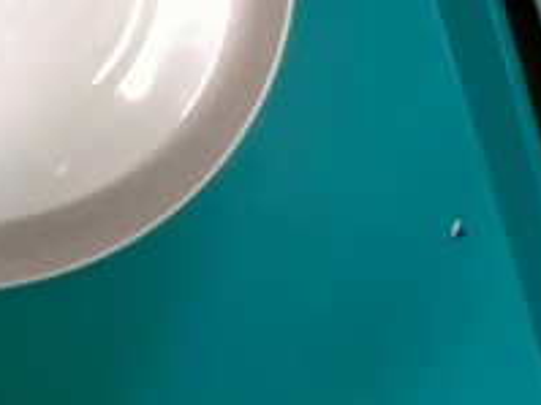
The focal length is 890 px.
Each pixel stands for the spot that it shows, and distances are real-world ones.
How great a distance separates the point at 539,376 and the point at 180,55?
0.524 feet

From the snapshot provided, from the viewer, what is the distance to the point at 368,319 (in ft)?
0.943

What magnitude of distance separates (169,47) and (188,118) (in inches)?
0.85

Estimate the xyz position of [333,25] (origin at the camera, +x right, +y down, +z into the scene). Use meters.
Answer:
(0.021, -0.055, 0.281)

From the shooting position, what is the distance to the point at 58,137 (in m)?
0.269

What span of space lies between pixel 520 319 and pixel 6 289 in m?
0.163

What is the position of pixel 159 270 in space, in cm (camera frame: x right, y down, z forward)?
(-3.3, 2.1, 27.8)

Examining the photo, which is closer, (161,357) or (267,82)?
(267,82)

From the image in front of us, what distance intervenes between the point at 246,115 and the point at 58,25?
6.0 cm

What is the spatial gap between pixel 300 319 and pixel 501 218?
0.075 m

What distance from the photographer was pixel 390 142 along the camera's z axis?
0.936 feet

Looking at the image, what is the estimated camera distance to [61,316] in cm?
27.6

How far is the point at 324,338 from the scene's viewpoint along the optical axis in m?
0.286

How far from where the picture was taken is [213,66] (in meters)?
0.269

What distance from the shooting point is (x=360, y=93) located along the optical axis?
283 mm

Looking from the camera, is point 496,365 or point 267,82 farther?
point 496,365

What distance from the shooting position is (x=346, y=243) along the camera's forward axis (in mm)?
285

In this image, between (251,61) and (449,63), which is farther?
(449,63)

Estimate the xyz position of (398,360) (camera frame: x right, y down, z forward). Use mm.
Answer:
(43, 52, 289)

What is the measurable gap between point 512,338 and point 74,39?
0.552 feet

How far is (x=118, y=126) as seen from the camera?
27.0 cm
